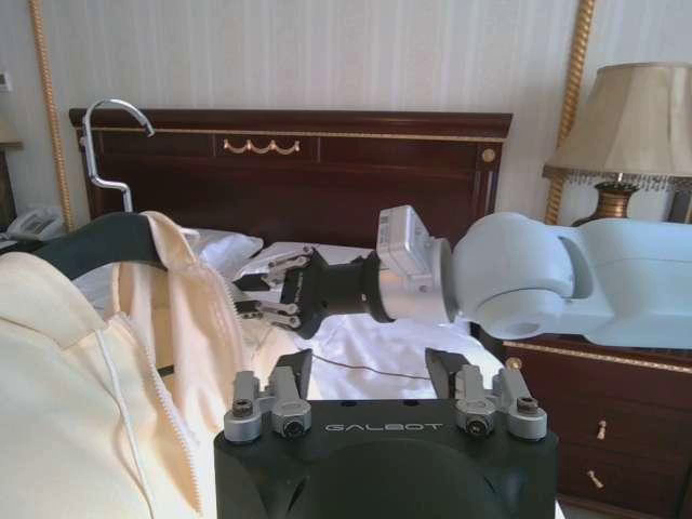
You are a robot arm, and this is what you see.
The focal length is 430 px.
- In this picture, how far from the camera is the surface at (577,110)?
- 147 cm
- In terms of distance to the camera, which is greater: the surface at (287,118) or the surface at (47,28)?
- The surface at (47,28)
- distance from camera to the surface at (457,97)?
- 157 cm
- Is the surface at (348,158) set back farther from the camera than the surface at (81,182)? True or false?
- False
